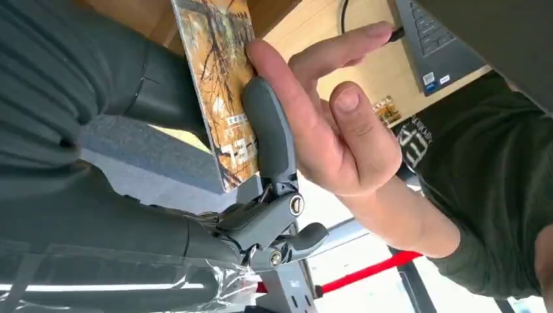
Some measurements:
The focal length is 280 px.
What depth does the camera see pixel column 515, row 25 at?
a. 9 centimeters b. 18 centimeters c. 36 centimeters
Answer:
b
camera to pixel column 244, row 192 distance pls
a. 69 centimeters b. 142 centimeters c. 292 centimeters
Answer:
b
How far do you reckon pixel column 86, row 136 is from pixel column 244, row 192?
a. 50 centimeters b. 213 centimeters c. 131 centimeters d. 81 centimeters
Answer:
d
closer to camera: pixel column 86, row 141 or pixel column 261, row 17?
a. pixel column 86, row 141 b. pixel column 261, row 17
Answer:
b
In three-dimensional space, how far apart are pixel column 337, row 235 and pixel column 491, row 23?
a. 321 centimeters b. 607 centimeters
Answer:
a
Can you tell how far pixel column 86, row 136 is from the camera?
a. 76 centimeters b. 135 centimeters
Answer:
b
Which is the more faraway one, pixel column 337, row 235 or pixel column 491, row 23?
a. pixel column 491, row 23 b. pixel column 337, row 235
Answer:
b
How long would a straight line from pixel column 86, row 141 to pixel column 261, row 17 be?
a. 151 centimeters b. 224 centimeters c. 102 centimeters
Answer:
a
